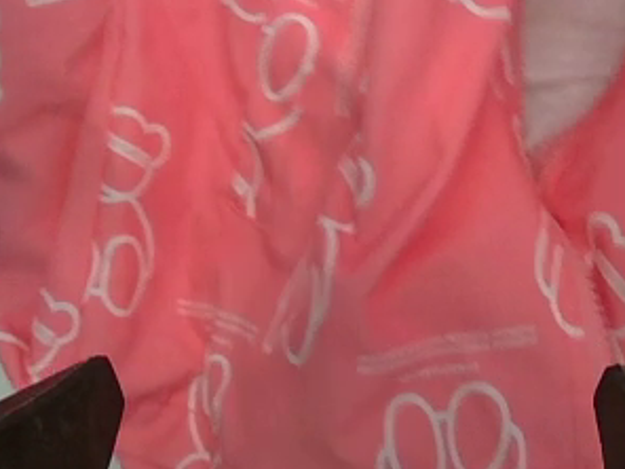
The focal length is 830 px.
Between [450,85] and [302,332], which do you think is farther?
[302,332]

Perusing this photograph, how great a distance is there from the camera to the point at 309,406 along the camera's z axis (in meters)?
0.24

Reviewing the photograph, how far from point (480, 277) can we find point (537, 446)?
4.9 centimetres

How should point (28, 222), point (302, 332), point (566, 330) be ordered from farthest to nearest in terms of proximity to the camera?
point (28, 222) > point (302, 332) > point (566, 330)

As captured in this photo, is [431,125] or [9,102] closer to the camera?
[431,125]

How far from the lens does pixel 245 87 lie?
0.823 ft

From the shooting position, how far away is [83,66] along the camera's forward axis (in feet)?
0.85

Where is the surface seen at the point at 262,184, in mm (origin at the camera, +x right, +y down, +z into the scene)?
(-14, -14, 252)

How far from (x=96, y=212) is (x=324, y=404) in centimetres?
9.0

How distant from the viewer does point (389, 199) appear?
0.725 ft

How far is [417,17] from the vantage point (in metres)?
0.22

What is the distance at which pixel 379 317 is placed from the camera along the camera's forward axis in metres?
0.23

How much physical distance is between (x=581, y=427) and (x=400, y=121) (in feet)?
0.32

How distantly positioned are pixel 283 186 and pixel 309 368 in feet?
0.18

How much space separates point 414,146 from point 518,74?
40mm

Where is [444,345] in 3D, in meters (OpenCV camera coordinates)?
(0.036, 0.031, 0.224)

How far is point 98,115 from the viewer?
0.26 metres

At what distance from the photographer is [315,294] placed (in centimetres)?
23.7

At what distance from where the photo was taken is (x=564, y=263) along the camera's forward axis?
0.708 feet

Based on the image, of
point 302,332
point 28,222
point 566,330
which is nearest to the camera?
point 566,330

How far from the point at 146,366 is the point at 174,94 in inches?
3.33

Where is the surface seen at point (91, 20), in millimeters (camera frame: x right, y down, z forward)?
(-65, -63, 257)

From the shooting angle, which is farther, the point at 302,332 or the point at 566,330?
the point at 302,332
